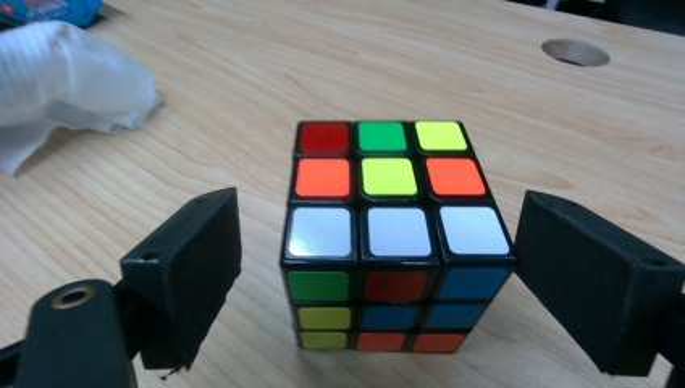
(1) Using a camera-centered coordinate system with x right, y down, z forward, where is the wipe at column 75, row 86, in inches?
Solution: -5.4, -2.2, 7.1
